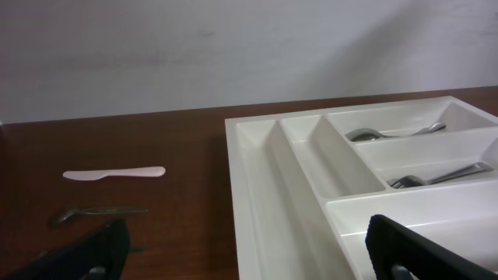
tool tip to the fork along axis: 212 millimeters.
distance camera to the spoon handle at (x=478, y=167): 369 millimeters.
